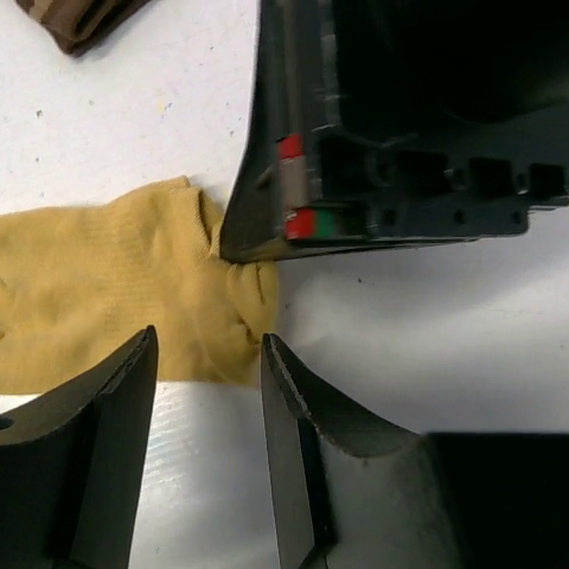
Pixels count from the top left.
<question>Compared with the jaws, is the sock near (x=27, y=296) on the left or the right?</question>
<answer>left</answer>
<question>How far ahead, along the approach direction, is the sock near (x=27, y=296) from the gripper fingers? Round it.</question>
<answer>about 3 centimetres</answer>
